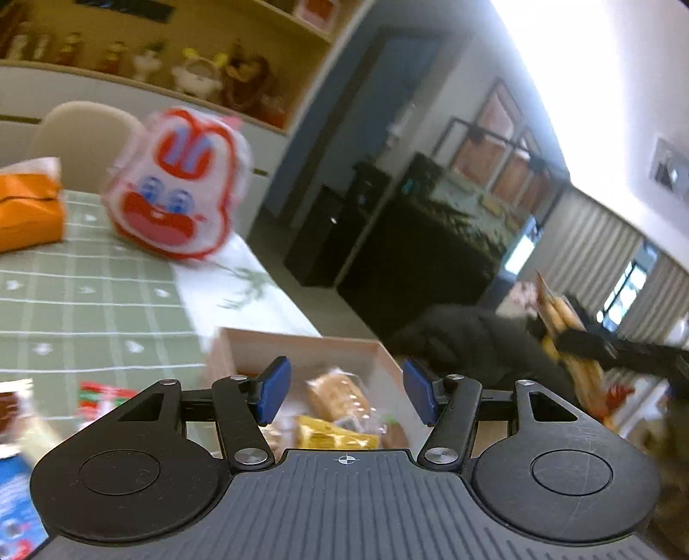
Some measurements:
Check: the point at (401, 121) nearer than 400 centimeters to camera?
yes
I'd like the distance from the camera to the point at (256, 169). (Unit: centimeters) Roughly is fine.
It's about 129 centimeters away.
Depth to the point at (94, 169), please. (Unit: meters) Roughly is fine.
The point at (94, 169) sits about 0.66 meters away.
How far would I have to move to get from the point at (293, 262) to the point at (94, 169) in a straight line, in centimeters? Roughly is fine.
Around 181 centimeters, point to point.
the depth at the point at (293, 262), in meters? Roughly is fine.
I'd estimate 2.44 meters.
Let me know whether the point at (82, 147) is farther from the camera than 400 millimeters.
yes
